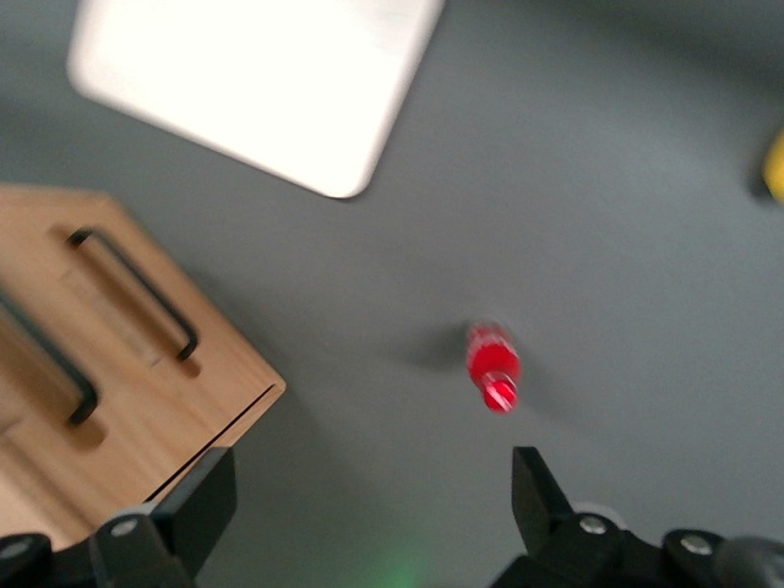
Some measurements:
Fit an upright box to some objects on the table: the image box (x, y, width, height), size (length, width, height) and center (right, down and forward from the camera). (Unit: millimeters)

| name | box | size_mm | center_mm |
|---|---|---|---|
| red bottle | [467, 322, 55, 91] | [47, 45, 167] | [106, 65, 498] |

